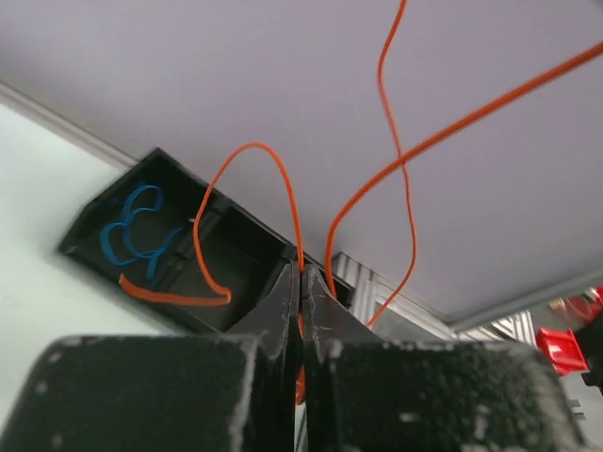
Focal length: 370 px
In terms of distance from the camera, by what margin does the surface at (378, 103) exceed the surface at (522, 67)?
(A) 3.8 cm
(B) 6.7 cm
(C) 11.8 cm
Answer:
(B)
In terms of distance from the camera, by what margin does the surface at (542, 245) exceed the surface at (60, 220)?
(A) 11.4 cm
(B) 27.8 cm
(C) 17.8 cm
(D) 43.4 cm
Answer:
(A)
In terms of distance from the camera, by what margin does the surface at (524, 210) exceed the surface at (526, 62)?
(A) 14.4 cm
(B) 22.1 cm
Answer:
(A)
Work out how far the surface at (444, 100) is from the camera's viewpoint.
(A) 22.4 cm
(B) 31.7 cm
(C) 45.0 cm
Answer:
(C)
